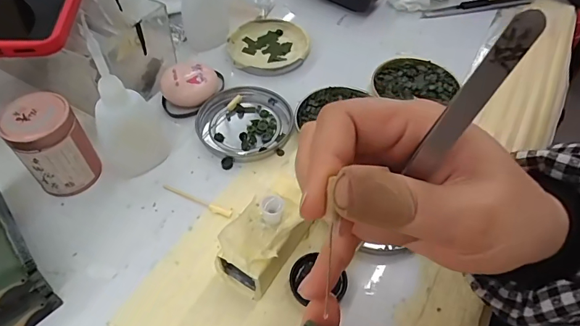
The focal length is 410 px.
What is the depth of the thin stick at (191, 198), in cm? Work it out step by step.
Edge pixels: (163, 187), (232, 214)
True size ≈ 5.4 cm
Size in pixels = √((232 − 163)² + (214 − 187)²) = 74 px
Depth = focal length × true size ÷ size in pixels = 410 × 5.4 ÷ 74 = 29.9 cm
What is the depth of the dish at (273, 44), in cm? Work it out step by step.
Edge pixels: (227, 47), (310, 47)
True size ≈ 8.4 cm
Size in pixels = 310 − 227 = 83 px
Depth = focal length × true size ÷ size in pixels = 410 × 8.4 ÷ 83 = 41.5 cm
